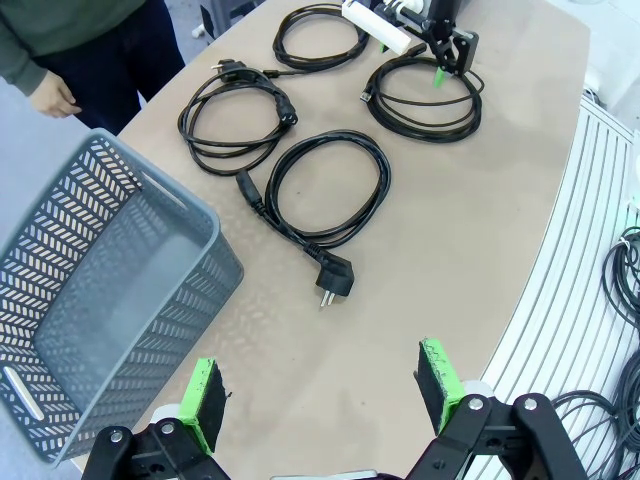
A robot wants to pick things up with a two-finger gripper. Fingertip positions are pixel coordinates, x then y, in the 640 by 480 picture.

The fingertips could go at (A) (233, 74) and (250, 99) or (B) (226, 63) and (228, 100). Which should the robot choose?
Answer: B

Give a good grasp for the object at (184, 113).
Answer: [[259, 102], [314, 120]]

